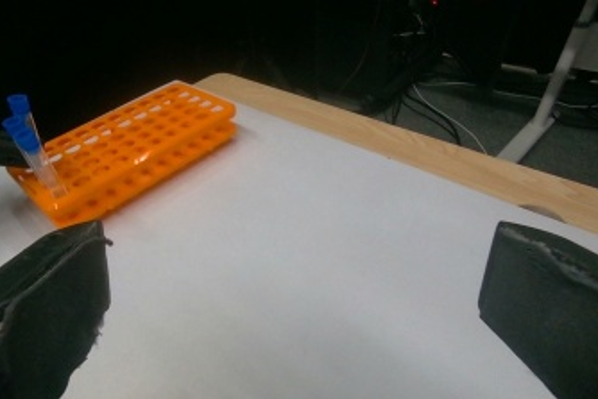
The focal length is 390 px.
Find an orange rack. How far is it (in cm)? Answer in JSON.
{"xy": [113, 156], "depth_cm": 41.3}
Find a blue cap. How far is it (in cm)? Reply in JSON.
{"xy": [18, 102], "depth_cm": 34.2}
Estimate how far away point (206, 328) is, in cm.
30.2
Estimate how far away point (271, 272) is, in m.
0.336
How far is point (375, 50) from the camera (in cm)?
151.5
